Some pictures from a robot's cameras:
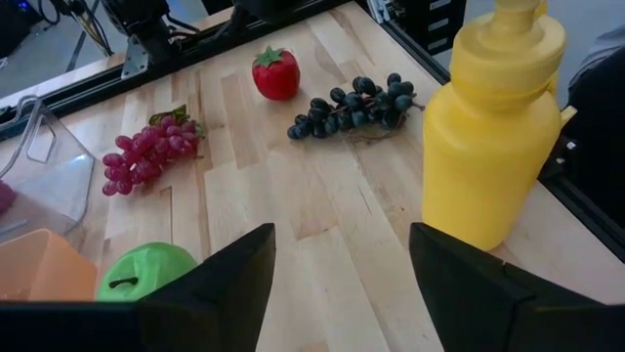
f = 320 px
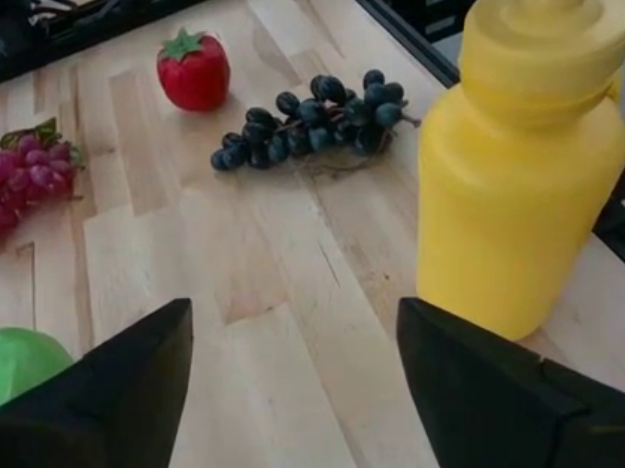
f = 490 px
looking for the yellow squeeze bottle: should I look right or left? right
